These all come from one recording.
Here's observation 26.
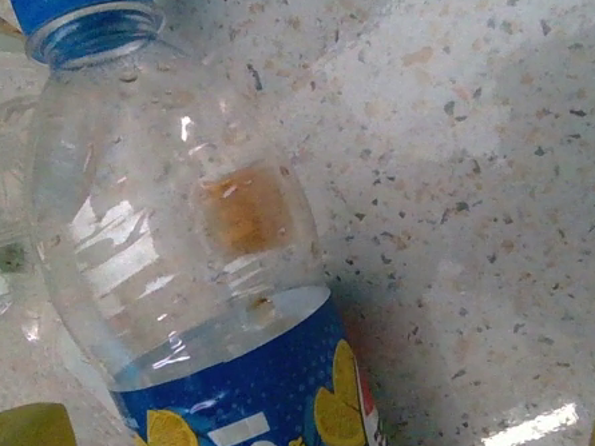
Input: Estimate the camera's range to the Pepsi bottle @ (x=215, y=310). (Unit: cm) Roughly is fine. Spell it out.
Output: eleven centimetres
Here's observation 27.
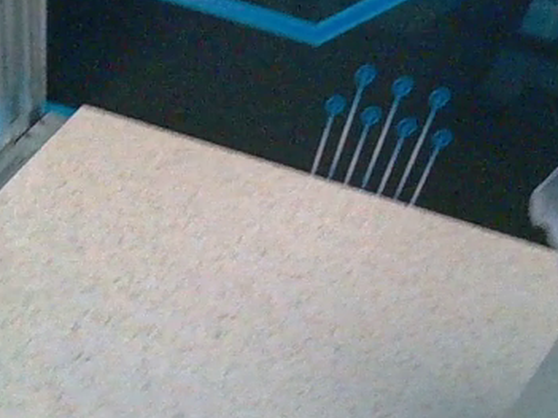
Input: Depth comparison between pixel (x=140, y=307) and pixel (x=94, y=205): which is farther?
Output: pixel (x=94, y=205)
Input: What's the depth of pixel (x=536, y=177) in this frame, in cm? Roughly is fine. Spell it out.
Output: sixty-two centimetres
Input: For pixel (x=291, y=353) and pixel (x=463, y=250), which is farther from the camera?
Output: pixel (x=463, y=250)
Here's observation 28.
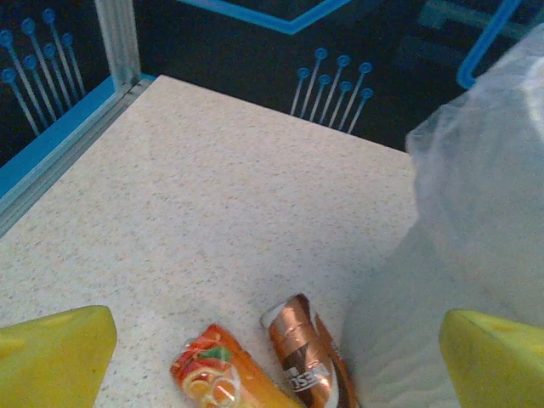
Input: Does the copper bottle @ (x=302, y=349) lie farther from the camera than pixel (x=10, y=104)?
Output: no
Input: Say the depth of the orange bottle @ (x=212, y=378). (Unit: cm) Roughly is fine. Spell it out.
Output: twenty-seven centimetres
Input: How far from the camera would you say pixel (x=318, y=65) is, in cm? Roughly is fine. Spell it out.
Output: fifty-three centimetres
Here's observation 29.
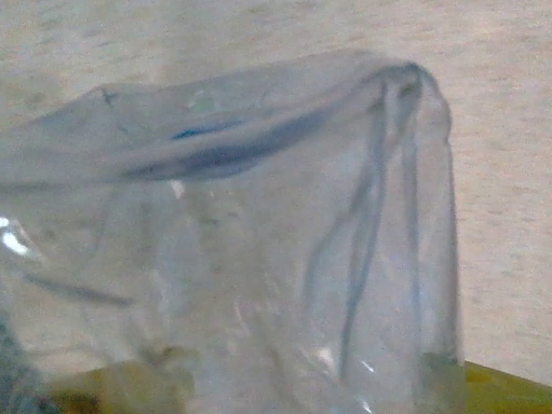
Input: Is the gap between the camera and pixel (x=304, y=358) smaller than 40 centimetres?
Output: yes
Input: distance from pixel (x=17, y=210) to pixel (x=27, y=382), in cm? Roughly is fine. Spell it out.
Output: five centimetres
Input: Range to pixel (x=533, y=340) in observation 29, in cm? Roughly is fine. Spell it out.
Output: twenty-eight centimetres
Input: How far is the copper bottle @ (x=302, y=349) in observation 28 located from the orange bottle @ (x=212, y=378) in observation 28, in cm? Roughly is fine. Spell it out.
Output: eight centimetres
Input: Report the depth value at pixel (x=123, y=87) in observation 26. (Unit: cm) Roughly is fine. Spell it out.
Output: twelve centimetres
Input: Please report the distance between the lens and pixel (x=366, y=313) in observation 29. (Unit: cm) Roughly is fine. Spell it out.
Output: twenty centimetres
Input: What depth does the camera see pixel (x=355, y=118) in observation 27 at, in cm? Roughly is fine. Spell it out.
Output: sixty-two centimetres
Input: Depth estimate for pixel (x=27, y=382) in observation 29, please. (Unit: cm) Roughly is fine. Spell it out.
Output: twelve centimetres
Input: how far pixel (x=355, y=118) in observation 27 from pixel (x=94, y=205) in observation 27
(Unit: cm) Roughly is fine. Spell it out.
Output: twenty-six centimetres
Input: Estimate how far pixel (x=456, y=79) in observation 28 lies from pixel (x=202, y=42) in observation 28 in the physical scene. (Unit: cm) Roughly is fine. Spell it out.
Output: forty-one centimetres
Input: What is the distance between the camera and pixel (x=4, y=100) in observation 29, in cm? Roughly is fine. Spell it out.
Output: eleven centimetres
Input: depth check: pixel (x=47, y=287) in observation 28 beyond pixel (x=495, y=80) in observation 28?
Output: yes
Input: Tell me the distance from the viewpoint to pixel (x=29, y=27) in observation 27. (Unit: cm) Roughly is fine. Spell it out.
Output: sixty-two centimetres
